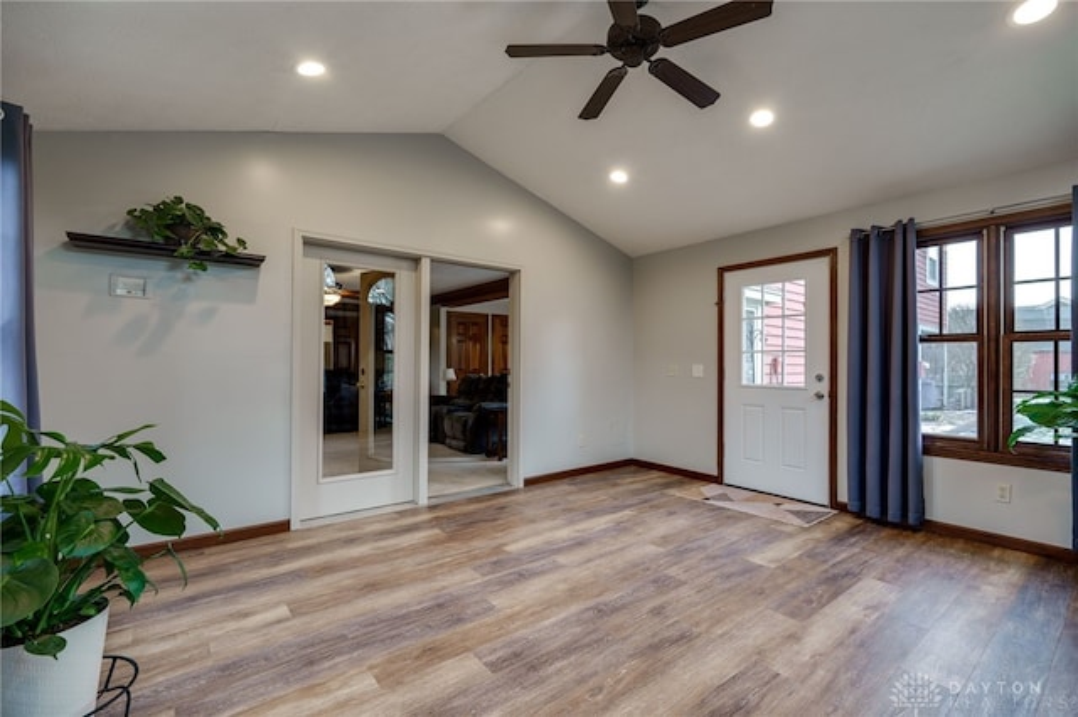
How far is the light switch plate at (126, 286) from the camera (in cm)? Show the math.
Edges: (109, 285), (147, 288)
Actual size ≈ 22.0 cm
Size in the image = √((147 − 109)² + (288 − 285)²) = 38 px
Focal length ≈ 500 px
Depth = focal length × actual size / size in the image = 500 × 22.0 / 38 = 289.5 cm
